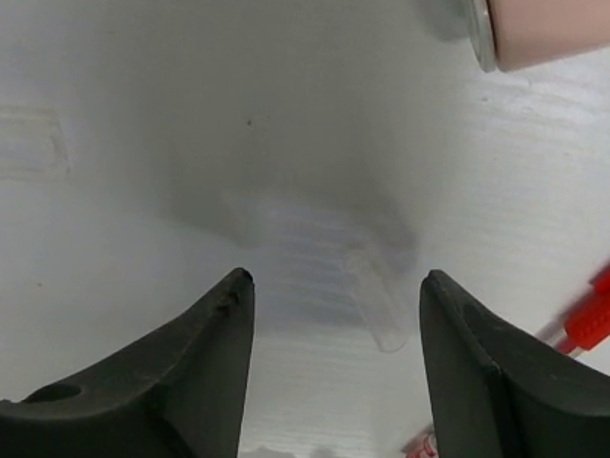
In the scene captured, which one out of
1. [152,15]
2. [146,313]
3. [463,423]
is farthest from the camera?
[146,313]

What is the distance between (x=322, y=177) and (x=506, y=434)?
85 mm

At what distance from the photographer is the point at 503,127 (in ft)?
0.429

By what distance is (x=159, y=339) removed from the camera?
0.100 meters

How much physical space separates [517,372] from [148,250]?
0.362 feet

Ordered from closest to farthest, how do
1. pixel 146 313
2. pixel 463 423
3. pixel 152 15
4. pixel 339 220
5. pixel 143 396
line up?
1. pixel 143 396
2. pixel 463 423
3. pixel 152 15
4. pixel 339 220
5. pixel 146 313

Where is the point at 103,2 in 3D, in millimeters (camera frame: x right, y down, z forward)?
(-41, -47, 120)

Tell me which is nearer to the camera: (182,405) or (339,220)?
(182,405)

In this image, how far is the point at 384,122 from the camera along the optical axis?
0.434 feet

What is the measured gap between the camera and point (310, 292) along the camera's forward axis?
168mm

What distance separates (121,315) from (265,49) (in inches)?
3.82

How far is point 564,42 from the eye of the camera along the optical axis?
0.088 meters

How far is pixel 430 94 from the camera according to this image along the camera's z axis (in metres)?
0.127

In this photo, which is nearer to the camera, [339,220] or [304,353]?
[339,220]

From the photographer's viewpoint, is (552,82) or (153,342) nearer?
(153,342)

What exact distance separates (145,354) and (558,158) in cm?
10.1

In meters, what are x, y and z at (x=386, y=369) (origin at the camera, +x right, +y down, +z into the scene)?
(0.026, 0.045, 0.188)

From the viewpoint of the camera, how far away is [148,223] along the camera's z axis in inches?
6.17

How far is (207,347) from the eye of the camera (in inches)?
3.83

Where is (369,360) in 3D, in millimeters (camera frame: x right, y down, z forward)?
(21, 41, 186)

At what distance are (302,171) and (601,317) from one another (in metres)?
0.092

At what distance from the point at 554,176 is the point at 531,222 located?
0.048 ft

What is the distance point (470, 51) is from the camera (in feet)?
0.394
